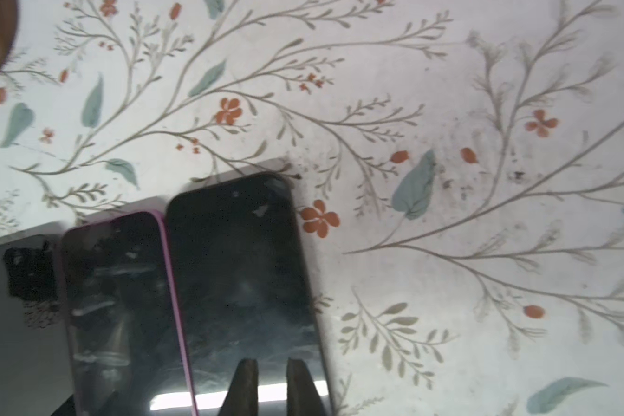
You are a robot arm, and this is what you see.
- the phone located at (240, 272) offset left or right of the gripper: left 1.5 cm
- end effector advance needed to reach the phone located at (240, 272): 6.5 cm
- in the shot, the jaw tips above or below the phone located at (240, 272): below
